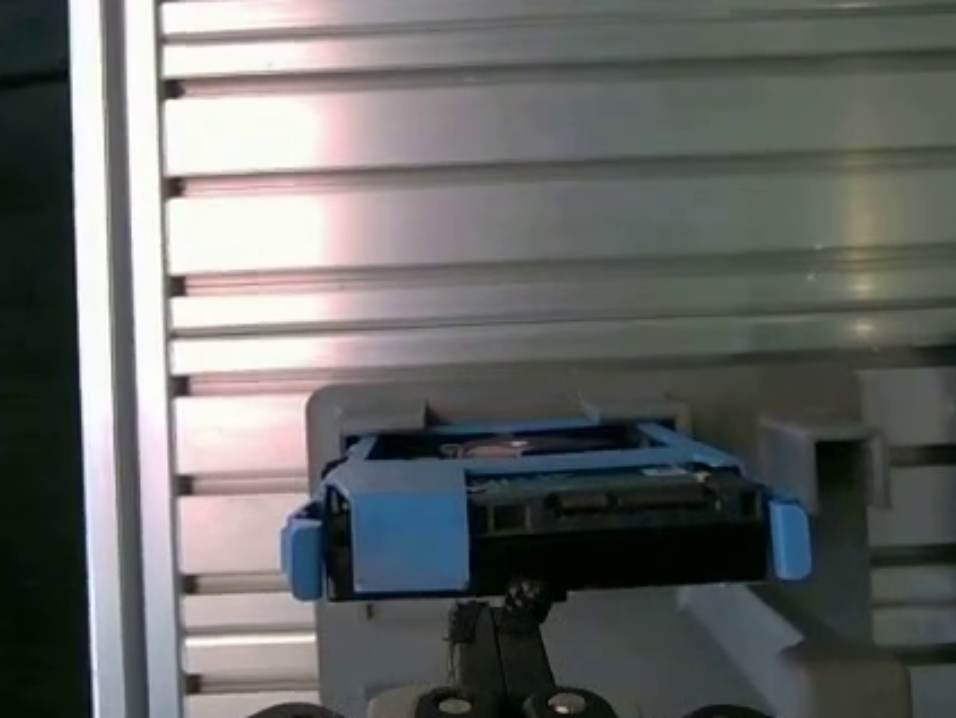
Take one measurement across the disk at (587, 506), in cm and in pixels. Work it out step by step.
True span ≈ 11.4 cm
Edges: (289, 517), (798, 499)
Span in pixels = √((798 - 289)² + (517 - 499)²) = 509 px
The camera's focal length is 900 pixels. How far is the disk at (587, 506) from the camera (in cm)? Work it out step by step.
Distance = focal length × true span / span in pixels = 900 × 11.4 / 509 = 20.2 cm
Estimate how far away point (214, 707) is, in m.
0.355
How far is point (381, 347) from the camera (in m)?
0.357
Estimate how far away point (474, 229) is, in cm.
35.8
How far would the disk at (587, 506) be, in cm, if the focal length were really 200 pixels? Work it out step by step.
Distance = focal length × true span / span in pixels = 200 × 11.4 / 509 = 4.5 cm
